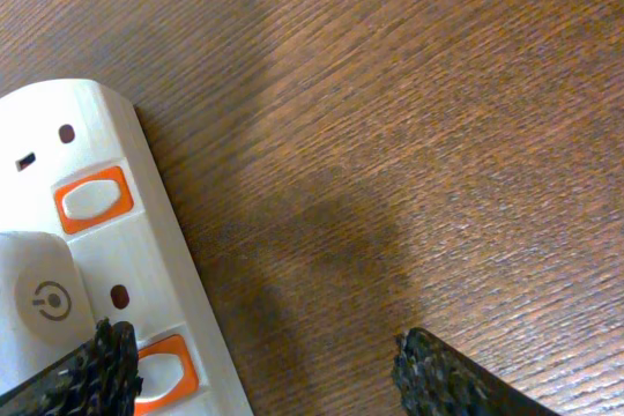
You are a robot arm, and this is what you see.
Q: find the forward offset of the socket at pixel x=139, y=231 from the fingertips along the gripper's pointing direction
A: The socket at pixel x=139, y=231 is 2.5 cm ahead.
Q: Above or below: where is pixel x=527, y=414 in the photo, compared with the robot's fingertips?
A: In the photo, pixel x=527, y=414 is below the robot's fingertips.
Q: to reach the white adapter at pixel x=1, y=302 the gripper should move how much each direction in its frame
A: I'd say 5.8 cm left, 1.9 cm up and 0.8 cm back.
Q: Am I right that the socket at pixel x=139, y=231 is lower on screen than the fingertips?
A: No.
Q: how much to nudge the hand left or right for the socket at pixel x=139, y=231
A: Just about 4.0 cm left.
